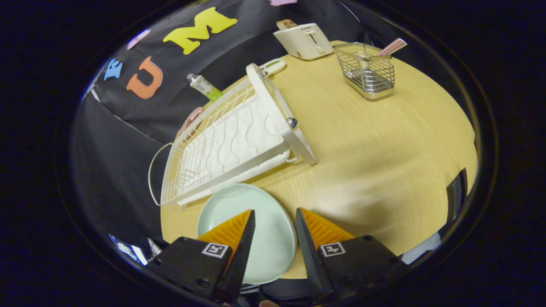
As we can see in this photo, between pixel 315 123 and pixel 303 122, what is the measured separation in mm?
23

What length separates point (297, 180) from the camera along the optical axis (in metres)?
0.176

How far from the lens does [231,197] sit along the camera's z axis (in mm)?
214

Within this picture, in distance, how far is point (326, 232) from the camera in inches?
3.47

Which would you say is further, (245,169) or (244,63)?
(244,63)

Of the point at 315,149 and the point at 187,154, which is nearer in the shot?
the point at 315,149

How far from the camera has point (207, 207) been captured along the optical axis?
0.718ft

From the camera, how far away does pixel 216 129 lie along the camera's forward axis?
371 millimetres

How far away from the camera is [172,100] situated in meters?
0.591

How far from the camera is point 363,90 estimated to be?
167 mm

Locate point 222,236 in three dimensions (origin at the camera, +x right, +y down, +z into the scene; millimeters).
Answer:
(-42, 70, 82)

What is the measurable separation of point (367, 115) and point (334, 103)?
0.067 m

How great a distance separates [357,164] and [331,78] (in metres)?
0.247

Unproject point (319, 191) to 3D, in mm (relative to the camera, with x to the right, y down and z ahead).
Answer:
(51, 47, 155)

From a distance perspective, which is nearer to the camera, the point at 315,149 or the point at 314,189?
the point at 314,189

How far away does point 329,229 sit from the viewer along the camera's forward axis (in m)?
0.092

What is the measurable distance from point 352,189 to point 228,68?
77.8cm
